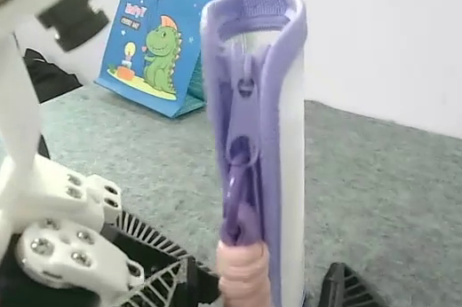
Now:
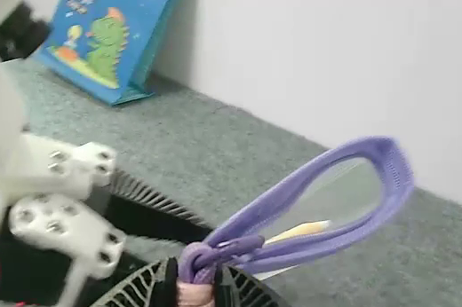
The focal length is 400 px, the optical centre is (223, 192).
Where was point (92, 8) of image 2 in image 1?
[145, 21]
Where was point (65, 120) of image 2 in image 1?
[126, 139]
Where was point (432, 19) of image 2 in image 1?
out of view
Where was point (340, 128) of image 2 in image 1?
[440, 105]
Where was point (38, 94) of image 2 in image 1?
[100, 117]
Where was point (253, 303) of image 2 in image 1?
on the gripper
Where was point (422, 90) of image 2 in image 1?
out of view
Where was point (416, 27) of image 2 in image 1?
out of view
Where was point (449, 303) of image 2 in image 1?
out of view
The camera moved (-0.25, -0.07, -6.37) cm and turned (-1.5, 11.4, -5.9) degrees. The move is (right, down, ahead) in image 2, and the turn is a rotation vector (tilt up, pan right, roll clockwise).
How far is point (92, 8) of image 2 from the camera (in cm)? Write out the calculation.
In image 1: (145, 21)
Lens distortion: small
With the camera's turn undone = (145, 21) rotated by (1.5, -11.4, 5.9) degrees = (77, -14)
Disparity in y = -14 − 8 = -22 px
Pixels from centre = -14 − 192 = -206 px
Depth = (focal length × move down − pixels from centre × move ahead) / disparity = (400 × (-0.07) − (-206) × (-6.37)) / (-22) = (-28 − 1312.22) / (-22) = -1340.22 / (-22) = 60.9 cm
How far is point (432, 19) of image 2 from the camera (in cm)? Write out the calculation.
In image 1: out of view, so can't triangulate
Estimated depth ≈ 43.6 cm
